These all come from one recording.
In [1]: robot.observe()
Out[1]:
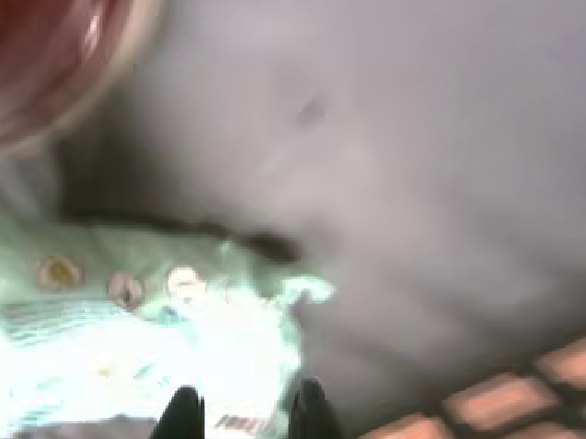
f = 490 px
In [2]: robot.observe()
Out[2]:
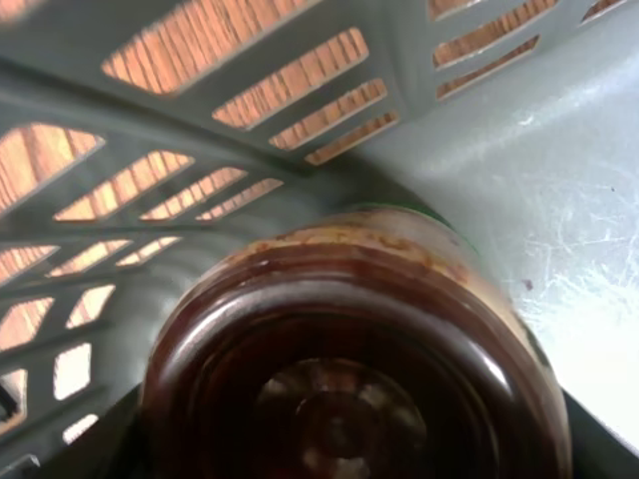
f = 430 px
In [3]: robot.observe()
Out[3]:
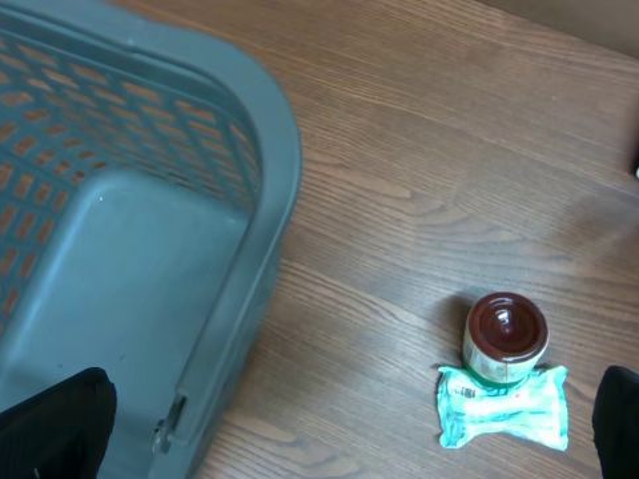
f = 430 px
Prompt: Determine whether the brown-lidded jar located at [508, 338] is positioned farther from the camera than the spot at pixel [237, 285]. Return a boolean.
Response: true

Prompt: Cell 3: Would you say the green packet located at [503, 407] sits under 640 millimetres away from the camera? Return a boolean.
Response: true

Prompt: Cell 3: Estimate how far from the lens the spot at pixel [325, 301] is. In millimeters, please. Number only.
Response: 459

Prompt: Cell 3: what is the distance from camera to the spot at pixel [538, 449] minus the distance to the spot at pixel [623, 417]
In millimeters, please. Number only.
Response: 337

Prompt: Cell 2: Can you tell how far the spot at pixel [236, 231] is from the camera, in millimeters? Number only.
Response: 142

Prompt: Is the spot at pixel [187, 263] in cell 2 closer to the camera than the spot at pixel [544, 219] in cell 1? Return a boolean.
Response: true

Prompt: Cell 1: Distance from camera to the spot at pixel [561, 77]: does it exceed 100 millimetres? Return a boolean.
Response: true

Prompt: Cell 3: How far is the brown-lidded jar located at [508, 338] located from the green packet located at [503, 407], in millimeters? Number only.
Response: 93

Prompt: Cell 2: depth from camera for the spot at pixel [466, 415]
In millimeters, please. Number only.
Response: 64

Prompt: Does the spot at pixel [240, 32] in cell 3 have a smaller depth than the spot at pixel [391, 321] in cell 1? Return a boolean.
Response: false

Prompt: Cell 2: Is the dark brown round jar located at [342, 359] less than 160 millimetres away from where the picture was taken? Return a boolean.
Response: true

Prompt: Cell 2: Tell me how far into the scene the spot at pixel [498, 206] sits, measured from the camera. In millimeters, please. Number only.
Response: 131

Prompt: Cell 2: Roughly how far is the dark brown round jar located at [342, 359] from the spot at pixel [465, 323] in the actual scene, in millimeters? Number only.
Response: 19

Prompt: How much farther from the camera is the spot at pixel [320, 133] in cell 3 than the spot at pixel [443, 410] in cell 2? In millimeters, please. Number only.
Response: 429

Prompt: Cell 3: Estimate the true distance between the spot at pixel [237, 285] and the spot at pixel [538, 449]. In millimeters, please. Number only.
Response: 393

